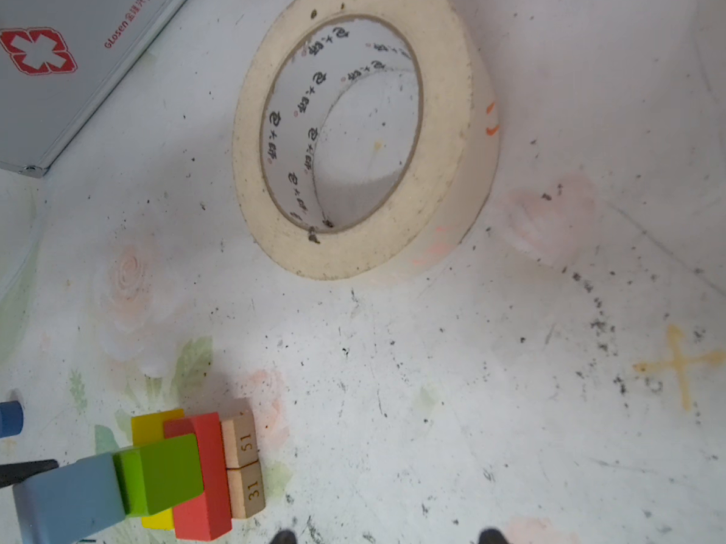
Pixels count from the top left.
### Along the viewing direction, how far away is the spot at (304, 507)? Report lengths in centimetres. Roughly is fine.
21 cm.

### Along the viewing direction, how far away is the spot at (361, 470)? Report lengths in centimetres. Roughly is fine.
19 cm.

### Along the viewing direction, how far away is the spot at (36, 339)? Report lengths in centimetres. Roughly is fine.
38 cm.

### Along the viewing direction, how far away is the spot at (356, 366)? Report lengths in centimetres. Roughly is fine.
20 cm.

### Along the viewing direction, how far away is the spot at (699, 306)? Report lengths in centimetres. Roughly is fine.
13 cm.

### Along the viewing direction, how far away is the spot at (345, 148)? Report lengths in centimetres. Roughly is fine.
21 cm.

